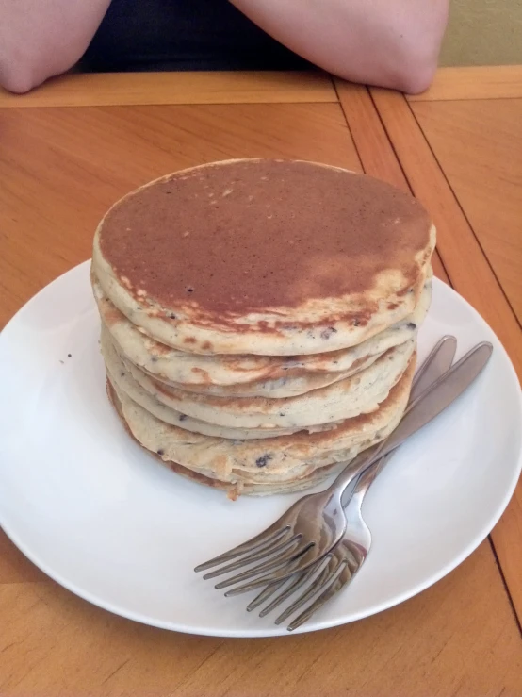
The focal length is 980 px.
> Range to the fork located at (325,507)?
46.1 centimeters.
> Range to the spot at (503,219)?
65.3 centimeters.
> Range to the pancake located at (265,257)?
46.2 centimeters.
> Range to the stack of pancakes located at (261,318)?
43.7 centimeters.
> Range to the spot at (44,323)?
55.8 centimeters.
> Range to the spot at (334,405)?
46.0 centimeters.
